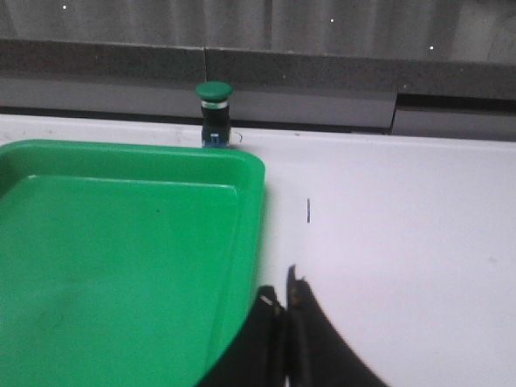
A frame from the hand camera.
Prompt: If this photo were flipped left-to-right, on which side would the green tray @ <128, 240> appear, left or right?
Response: right

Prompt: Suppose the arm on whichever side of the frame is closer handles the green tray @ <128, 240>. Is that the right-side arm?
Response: no

